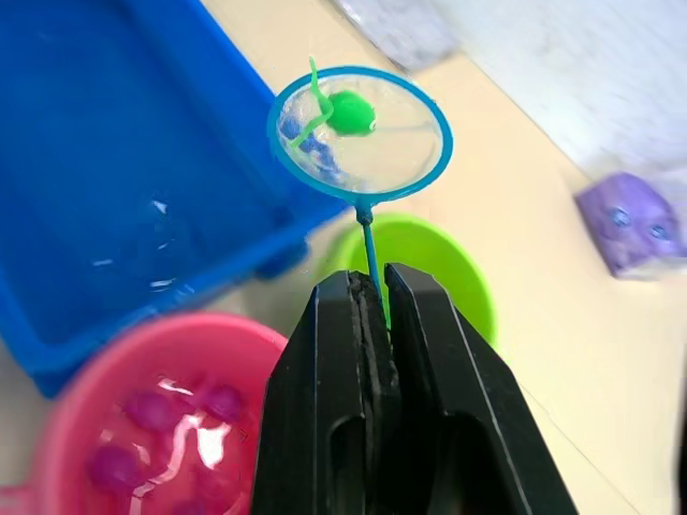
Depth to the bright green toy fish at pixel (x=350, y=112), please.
Its depth is about 17.3 centimetres.

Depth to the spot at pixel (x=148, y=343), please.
Its depth is about 18.0 centimetres.

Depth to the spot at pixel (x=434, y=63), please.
Its depth is about 58.1 centimetres.

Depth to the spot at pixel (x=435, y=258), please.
Its depth is about 29.4 centimetres.

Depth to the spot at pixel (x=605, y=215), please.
Its depth is about 55.3 centimetres.

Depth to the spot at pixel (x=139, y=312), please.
Its depth is about 19.3 centimetres.

